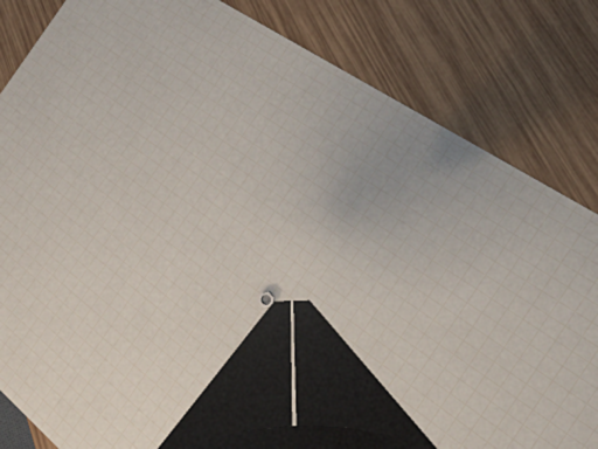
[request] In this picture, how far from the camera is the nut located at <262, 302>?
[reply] 21.1 cm
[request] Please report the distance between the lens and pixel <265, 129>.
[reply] 22.8 cm
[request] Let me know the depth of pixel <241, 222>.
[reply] 22.3 cm
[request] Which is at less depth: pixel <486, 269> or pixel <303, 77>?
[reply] Pixel <486, 269>
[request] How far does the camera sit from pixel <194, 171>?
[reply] 23.2 cm
